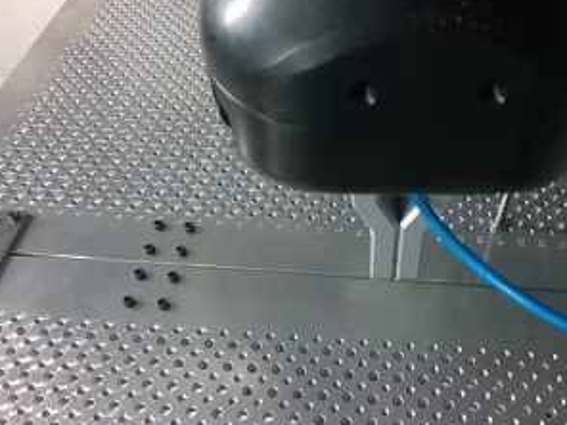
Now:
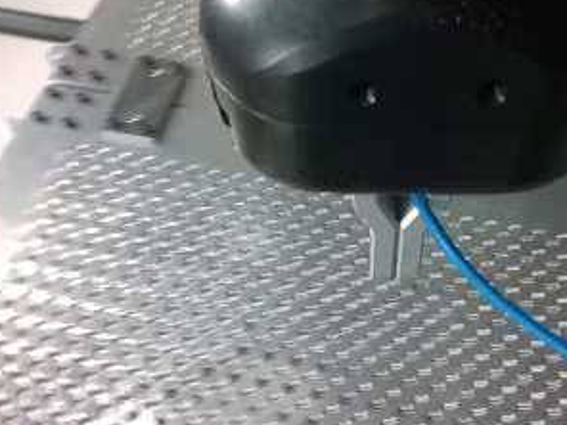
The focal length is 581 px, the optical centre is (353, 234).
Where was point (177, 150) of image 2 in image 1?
[8, 302]
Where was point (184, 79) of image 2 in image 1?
[23, 227]
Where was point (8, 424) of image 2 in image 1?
out of view
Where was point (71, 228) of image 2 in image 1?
out of view
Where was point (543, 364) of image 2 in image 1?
out of view
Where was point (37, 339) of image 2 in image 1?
out of view
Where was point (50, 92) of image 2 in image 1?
out of view
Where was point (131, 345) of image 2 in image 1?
out of view
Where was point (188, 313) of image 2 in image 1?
out of view
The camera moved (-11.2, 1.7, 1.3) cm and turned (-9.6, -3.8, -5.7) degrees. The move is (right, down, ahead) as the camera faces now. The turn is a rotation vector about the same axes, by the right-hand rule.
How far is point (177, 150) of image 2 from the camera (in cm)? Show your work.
Same point in image 1: (8, 302)
Lens distortion: small
Corrected for the turn = (8, 302) rotated by (9.6, 3.8, 5.7) degrees = (58, 172)
Disparity in x = 58 − 177 = -119 px
Pixels from centre = 58 − 353 = -295 px
Depth = (focal length × move right − pixels from centre × move ahead) ÷ disparity = (581 × (-11.2) − (-295) × 1.3) ÷ (-119) = (-6507.2 − (-383.5)) ÷ (-119) = -6123.7 ÷ (-119) = 51.5 cm
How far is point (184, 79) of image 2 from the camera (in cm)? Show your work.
Same point in image 1: (23, 227)
Lens distortion: small
Corrected for the turn = (23, 227) rotated by (9.6, 3.8, 5.7) degrees = (73, 100)
Disparity in x = 73 − 184 = -111 px
Pixels from centre = 73 − 353 = -280 px
Depth = (focal length × move right − pixels from centre × move ahead) ÷ disparity = (581 × (-11.2) − (-280) × 1.3) ÷ (-111) = (-6507.2 − (-364)) ÷ (-111) = -6143.2 ÷ (-111) = 55.3 cm
